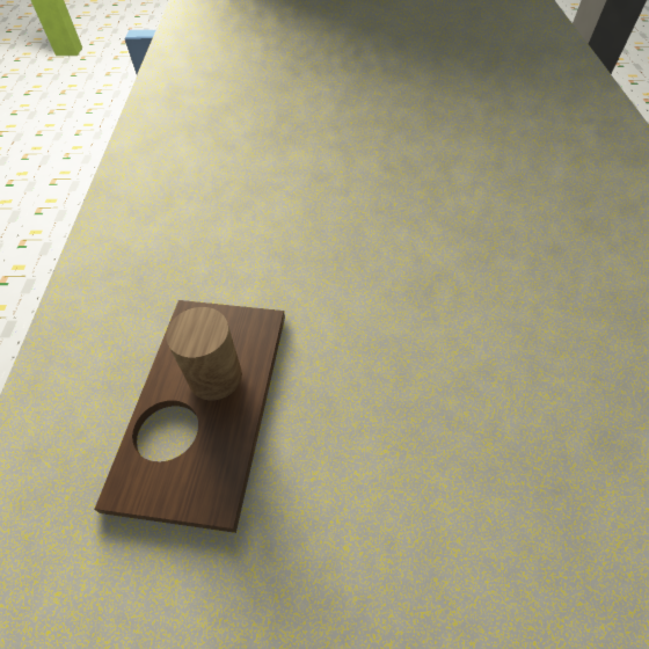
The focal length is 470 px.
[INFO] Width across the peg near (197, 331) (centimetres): 4.1
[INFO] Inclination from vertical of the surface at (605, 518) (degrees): 90
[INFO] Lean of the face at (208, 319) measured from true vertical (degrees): 90
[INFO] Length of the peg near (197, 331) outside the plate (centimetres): 6.1
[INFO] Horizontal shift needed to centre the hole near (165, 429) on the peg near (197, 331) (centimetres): 5.3
